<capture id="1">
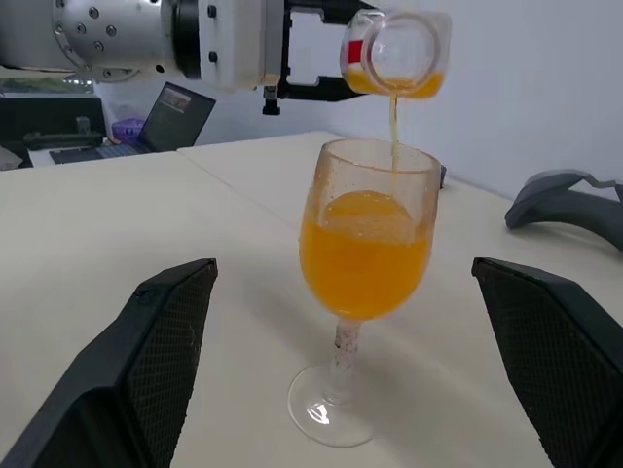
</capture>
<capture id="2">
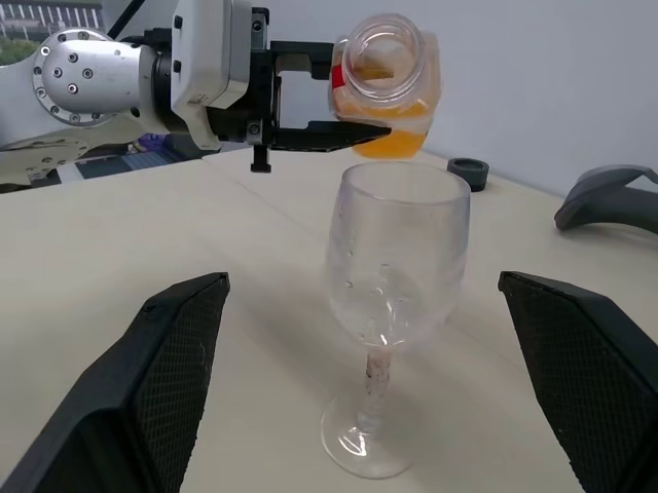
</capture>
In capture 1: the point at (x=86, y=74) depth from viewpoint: 22.9 cm
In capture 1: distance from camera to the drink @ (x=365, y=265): 17.9 cm
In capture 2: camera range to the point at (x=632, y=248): 47.5 cm
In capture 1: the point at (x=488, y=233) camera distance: 50.8 cm
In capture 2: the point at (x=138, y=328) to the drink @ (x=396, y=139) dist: 19.9 cm
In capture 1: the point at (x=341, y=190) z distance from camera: 18.1 cm
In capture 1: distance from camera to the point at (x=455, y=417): 25.5 cm
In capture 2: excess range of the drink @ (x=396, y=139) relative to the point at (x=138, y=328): 16.8 cm
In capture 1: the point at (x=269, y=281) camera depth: 36.7 cm
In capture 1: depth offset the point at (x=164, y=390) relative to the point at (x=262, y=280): -29.9 cm
